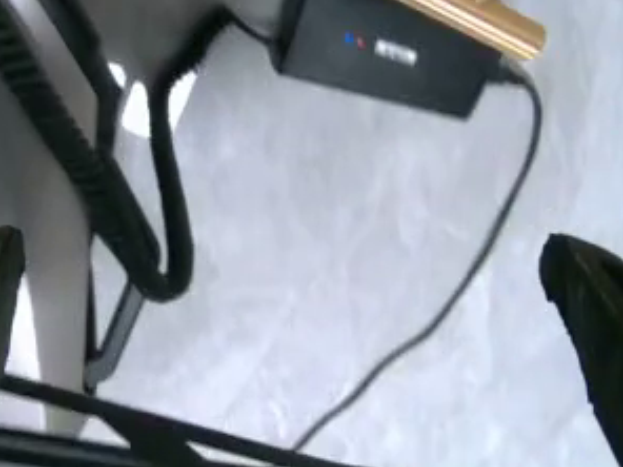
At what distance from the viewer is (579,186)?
800mm

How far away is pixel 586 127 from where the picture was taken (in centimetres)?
78.3

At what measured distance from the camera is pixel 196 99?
688 millimetres

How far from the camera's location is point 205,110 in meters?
0.689

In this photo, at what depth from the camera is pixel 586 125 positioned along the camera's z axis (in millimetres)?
783
